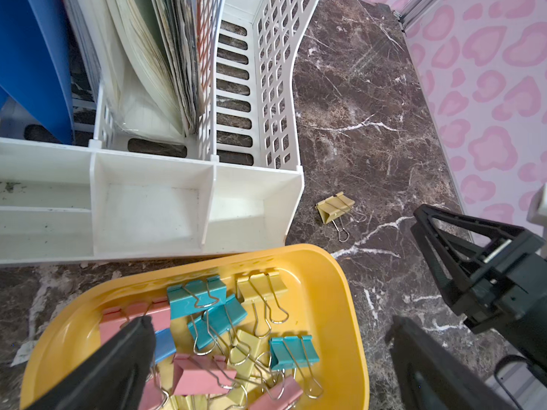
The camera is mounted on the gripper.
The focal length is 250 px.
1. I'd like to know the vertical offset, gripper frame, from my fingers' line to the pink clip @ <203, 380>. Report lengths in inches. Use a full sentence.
Viewed through the wrist-mounted camera, the pink clip @ <203, 380> is displaced vertically from the gripper's boresight by 5.2 inches down.
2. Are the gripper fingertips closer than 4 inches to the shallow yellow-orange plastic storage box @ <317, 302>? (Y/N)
N
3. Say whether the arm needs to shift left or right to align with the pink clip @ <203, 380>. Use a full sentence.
For alignment with the pink clip @ <203, 380>, the direction of travel is left.
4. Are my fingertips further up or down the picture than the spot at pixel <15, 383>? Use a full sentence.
In the picture, the fingertips appear further up.
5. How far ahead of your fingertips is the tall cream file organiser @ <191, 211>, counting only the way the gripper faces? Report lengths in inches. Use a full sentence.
Looking down the gripper's axis, the fingertips are behind the tall cream file organiser by 5.6 inches.
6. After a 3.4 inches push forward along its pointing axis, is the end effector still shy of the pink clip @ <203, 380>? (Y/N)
N
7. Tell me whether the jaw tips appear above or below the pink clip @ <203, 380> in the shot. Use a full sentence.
The jaw tips appear above the pink clip @ <203, 380> in the shot.
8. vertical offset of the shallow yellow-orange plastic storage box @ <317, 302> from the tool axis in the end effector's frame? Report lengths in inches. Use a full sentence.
The up/down offset of the shallow yellow-orange plastic storage box @ <317, 302> from the tool axis, in gripper coordinates, is 5.7 inches down.
